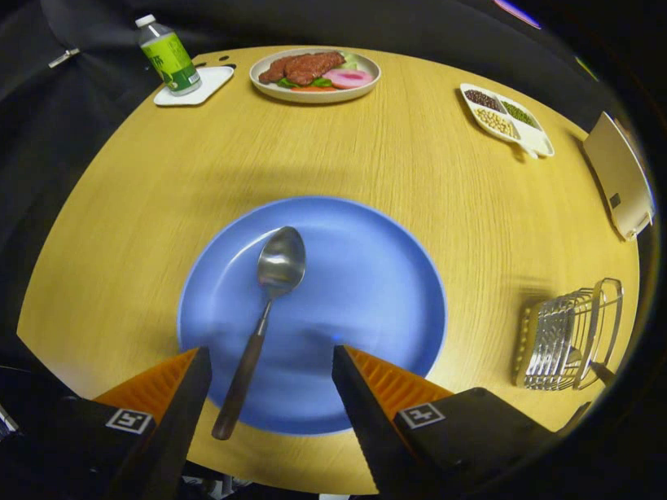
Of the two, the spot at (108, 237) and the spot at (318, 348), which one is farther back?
The spot at (108, 237).
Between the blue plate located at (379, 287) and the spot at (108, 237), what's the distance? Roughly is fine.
Approx. 12 inches.
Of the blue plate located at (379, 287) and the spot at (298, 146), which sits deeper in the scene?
The spot at (298, 146).
